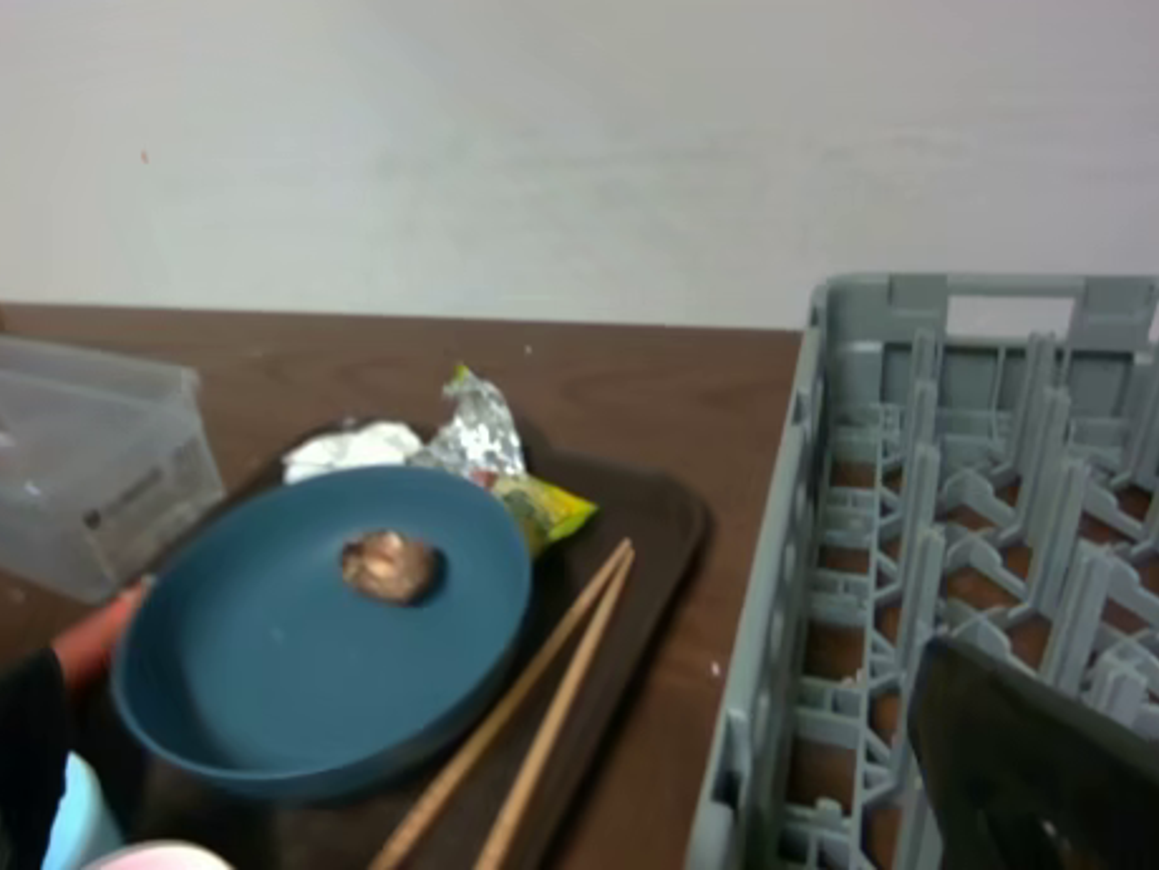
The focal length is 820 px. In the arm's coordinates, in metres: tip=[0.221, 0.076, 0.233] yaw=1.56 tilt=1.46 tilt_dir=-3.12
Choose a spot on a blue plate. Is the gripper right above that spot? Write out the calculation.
Blue plate: at (293, 684)
Where the gripper would land: below the image
Gap right in the image ~ -0.152 m
Gap up in the image ~ 0.214 m
Image right, in the arm's axes = (cos(yaw), sin(yaw)) = (cos(1.56), sin(1.56)) = (0.011, 1.000)
Image up, in the arm's axes = (-sin(yaw), cos(yaw)) = (-1.000, 0.011)
Move = gap right * image right + gap up * image up = -0.152 * (0.011, 1.000) + 0.214 * (-1.000, 0.011) = (-0.216, -0.150) m
New position = tip + move = (0.221, 0.076) + (-0.216, -0.150) = (0.005, -0.074) m
Length of the move = sqrt((-0.216)**2 + (-0.150)**2) = 0.263 m
Lined up (within 0.02 m)? 0.263 >= 0.02, so no
